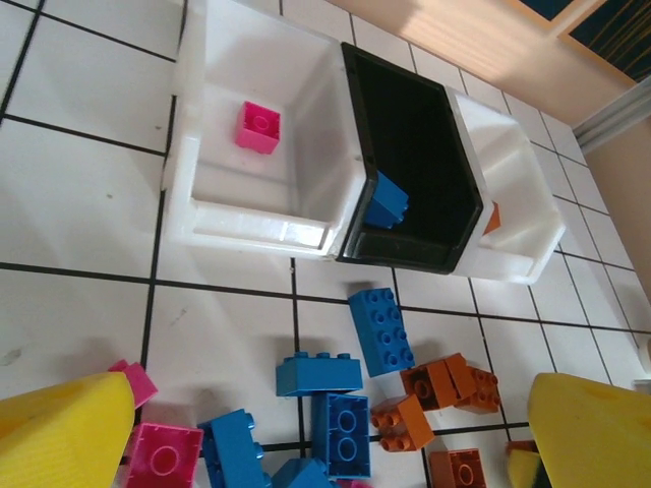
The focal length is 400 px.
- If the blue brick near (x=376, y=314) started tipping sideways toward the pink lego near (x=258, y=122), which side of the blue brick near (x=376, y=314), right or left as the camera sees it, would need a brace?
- left
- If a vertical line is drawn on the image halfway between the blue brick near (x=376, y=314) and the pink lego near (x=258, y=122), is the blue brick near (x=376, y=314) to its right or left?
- right
